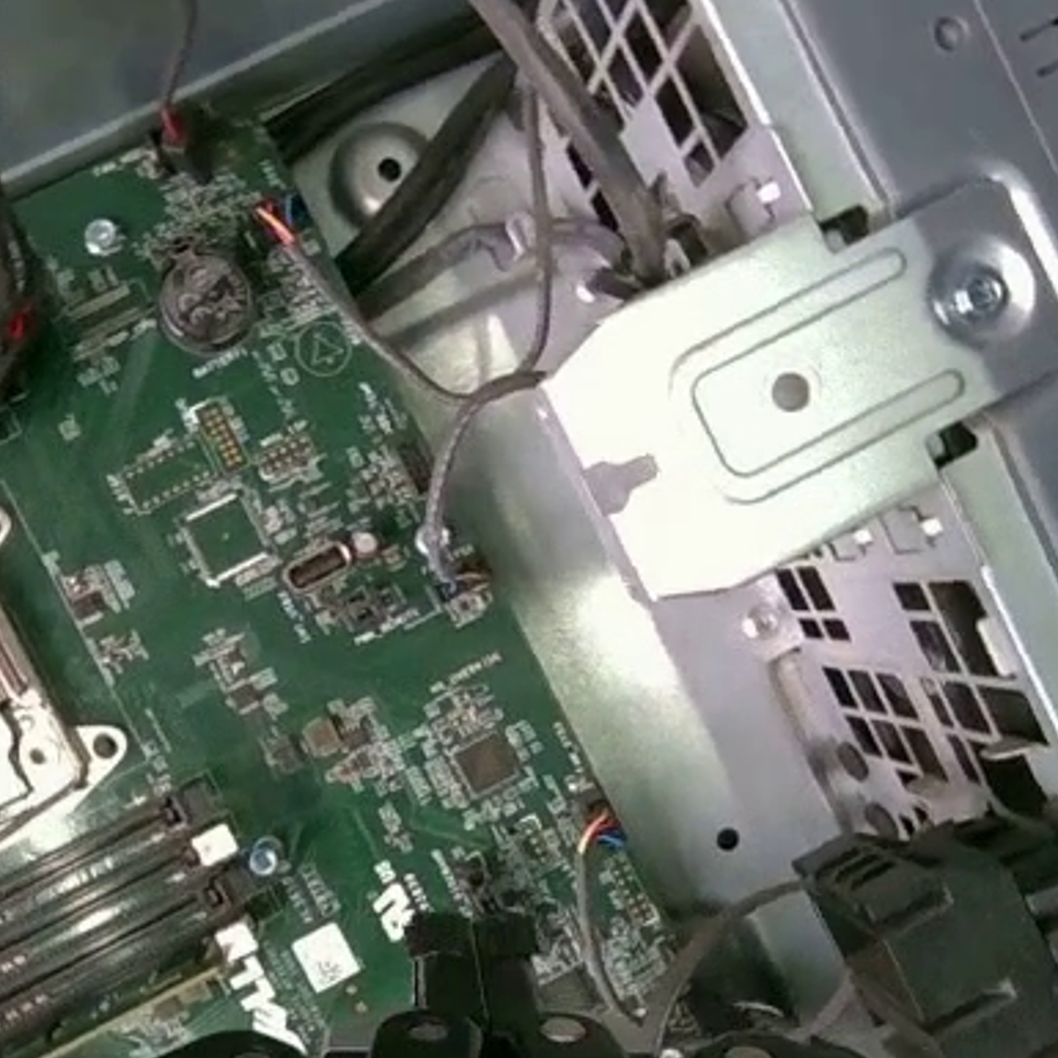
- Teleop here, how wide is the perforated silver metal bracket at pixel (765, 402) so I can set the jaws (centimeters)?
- Maybe 4.8 cm.
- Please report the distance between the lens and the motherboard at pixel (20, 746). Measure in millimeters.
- About 241 mm from the camera.
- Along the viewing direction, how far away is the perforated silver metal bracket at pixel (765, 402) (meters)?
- It's 0.175 m away.
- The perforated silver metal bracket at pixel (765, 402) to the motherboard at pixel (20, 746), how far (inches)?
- It's about 6.8 in.
